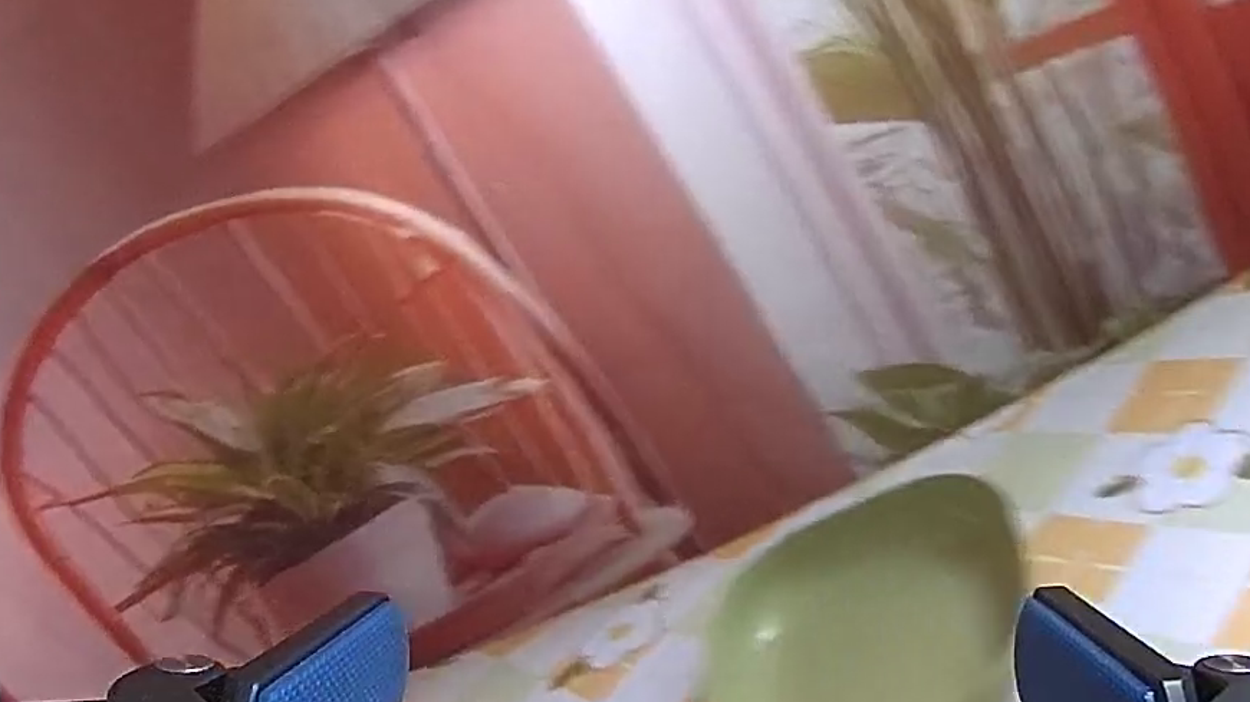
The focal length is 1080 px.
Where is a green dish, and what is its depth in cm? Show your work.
Position in the image: (868, 640)
Edge pixels: (699, 700), (1026, 571)
Apparent size = sqrt((1026 - 699)**2 + (700 - 571)**2) = 352 px
Real size ~ 15.0 cm
Distance from the camera = focal length * real size / apparent size = 1080 * 15.0 / 352 = 46.0 cm
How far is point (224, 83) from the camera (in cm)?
55.7
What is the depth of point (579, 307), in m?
0.658
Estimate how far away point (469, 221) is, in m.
0.621
